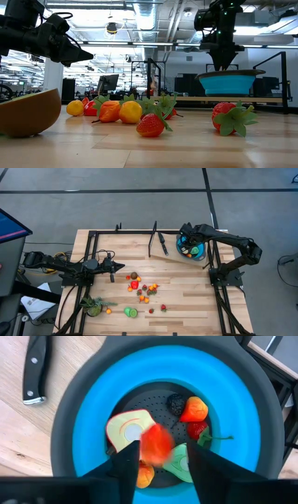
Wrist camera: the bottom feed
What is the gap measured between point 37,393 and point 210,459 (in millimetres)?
193

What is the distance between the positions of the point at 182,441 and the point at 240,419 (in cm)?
7.5

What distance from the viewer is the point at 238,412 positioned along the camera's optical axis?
162 mm

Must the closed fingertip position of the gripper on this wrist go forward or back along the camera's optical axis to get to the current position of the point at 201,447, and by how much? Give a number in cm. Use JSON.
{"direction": "back", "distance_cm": 1.8}

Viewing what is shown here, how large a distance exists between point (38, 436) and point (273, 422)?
30.1 centimetres

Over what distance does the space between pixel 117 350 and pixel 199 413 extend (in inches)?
4.62

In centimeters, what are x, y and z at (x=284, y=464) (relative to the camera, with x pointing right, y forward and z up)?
(26.6, 29.3, -8.7)

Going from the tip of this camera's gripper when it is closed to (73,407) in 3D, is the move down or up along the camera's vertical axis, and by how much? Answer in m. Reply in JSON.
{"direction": "up", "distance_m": 0.029}

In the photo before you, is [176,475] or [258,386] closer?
[258,386]

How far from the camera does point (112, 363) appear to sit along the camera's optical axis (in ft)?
0.40

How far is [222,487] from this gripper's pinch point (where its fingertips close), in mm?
52

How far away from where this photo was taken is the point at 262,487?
4.3 cm

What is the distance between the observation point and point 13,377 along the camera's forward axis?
179mm

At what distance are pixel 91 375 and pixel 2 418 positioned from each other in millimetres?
204

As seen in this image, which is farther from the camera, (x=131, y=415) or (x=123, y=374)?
(x=131, y=415)

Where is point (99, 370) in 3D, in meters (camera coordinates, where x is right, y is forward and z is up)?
(-0.040, 0.119, 0.039)

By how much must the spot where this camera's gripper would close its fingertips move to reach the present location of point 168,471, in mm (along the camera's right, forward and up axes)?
(15, 90, -48)

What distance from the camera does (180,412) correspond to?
19.4 centimetres

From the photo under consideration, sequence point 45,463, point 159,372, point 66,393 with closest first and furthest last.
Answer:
point 66,393, point 159,372, point 45,463

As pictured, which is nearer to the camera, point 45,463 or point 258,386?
point 258,386

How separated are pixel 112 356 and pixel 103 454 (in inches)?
3.99

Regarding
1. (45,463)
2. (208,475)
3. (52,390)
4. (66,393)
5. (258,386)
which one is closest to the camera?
(208,475)

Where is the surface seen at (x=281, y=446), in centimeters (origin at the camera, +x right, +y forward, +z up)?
(12.4, 14.0, -2.5)

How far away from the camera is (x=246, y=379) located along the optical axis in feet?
0.45

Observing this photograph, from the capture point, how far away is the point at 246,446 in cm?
16.1

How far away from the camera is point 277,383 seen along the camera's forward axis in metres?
0.26

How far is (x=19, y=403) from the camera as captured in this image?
0.596 ft
